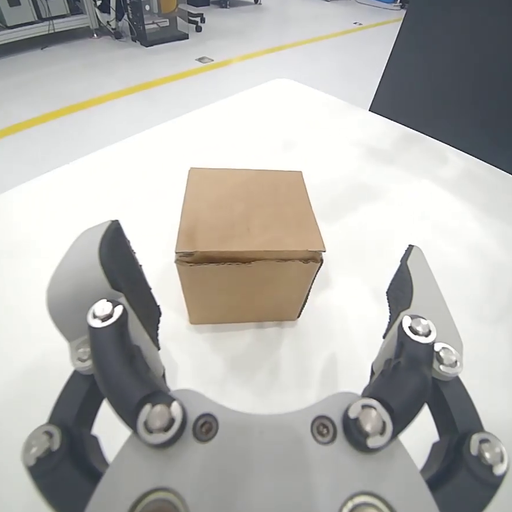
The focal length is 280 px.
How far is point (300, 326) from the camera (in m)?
0.211
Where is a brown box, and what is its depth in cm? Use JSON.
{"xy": [249, 249], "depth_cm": 14.7}
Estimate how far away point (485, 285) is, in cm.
25.3
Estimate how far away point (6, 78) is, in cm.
179.4
